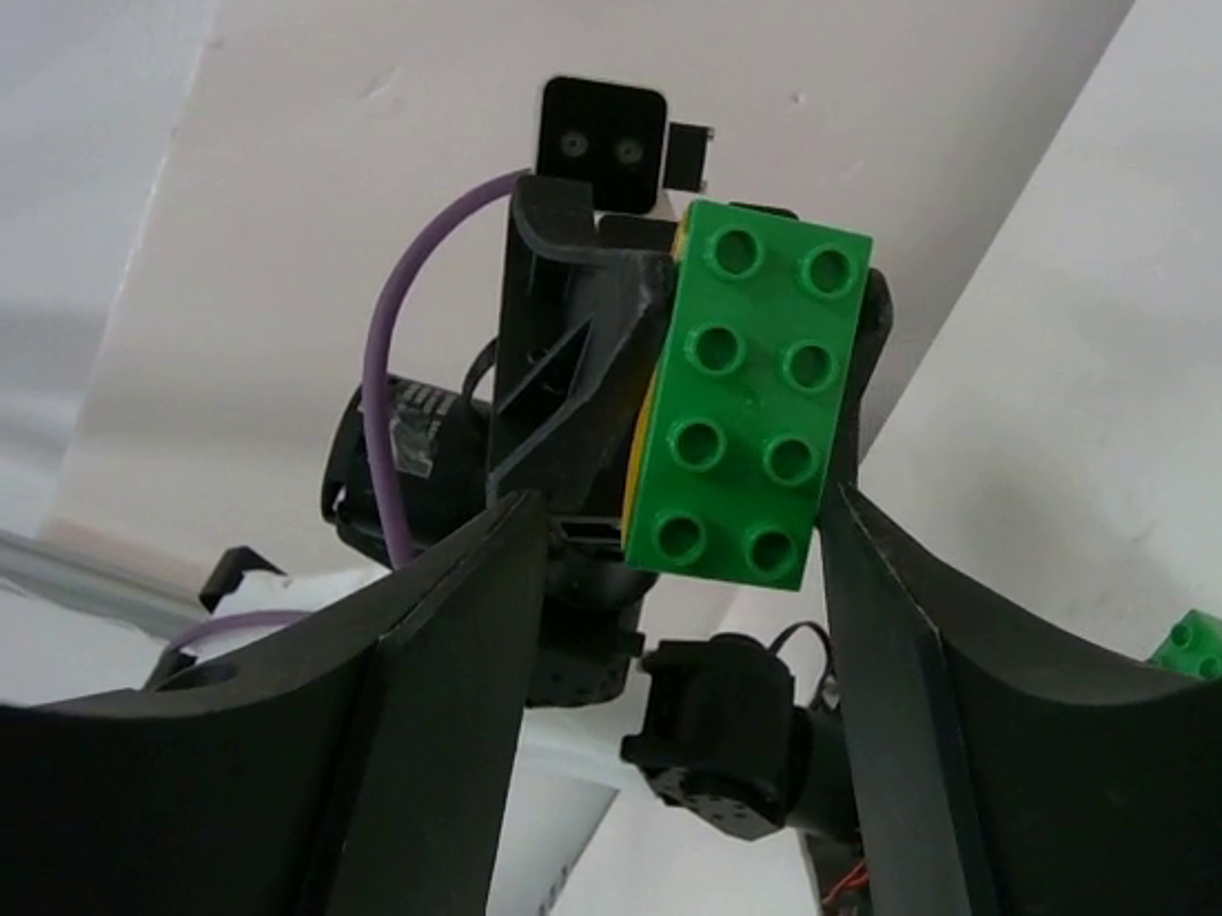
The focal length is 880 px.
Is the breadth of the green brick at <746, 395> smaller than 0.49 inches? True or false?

false

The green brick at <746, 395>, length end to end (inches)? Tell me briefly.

A ruler laid along the green brick at <746, 395> would read about 2 inches.

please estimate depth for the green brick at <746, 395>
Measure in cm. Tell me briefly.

The green brick at <746, 395> sits 14 centimetres from the camera.

